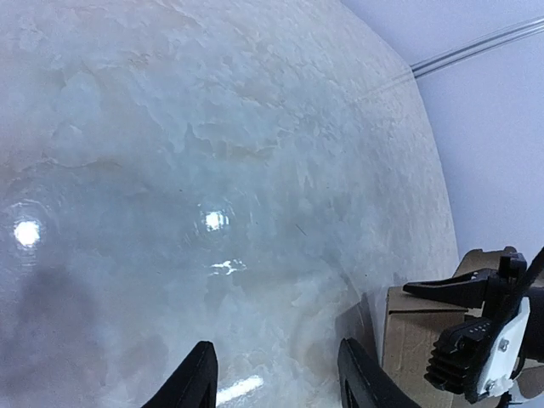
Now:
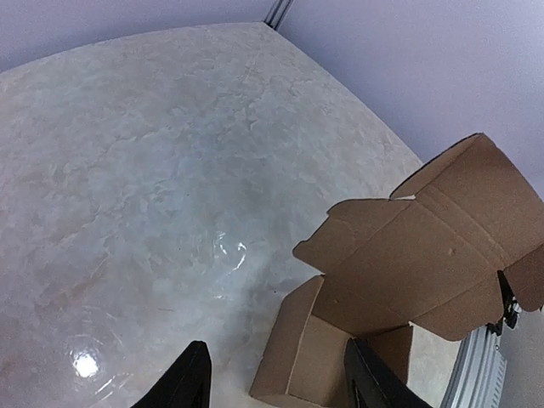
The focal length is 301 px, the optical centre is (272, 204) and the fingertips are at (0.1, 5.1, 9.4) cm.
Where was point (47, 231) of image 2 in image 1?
[234, 79]
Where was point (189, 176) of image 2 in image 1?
[349, 138]
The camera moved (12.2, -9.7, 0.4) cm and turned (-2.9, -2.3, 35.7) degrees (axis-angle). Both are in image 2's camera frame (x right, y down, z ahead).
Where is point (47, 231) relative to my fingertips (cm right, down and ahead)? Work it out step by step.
Same point in image 1: (234, 79)
Lens distortion: too large to triangulate
Depth ≈ 21.0 cm
Right of the camera ≈ -19.7 cm
Down from the camera ≈ 2.3 cm
From the fingertips = (right, down, depth) - fingertips = (-19.7, 2.3, 21.0) - (0.1, 5.1, 9.4) = (-19.8, -2.8, 11.6) cm
Would closing now pinch that exact spot? no
